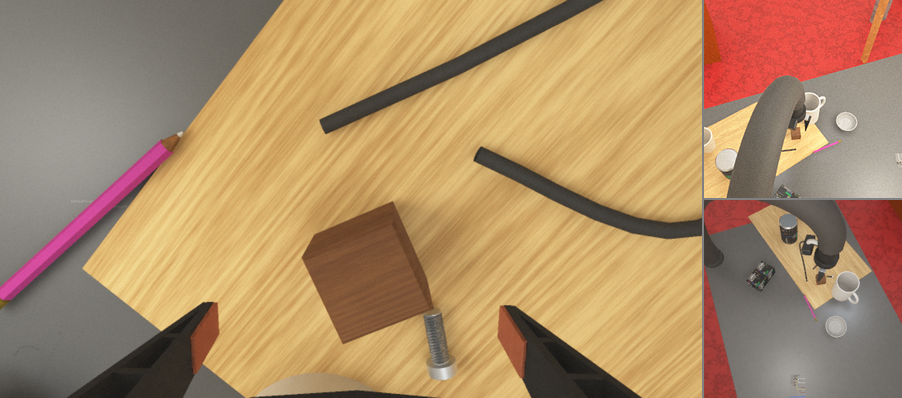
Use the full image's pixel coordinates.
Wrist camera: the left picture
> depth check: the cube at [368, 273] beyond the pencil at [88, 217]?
no
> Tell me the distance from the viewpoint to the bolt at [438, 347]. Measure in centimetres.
21.0 centimetres
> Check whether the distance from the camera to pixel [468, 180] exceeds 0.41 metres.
no
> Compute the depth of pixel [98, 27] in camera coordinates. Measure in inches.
8.2 inches
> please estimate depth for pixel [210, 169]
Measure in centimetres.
21.3 centimetres
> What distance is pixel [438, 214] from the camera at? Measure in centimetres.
21.0 centimetres
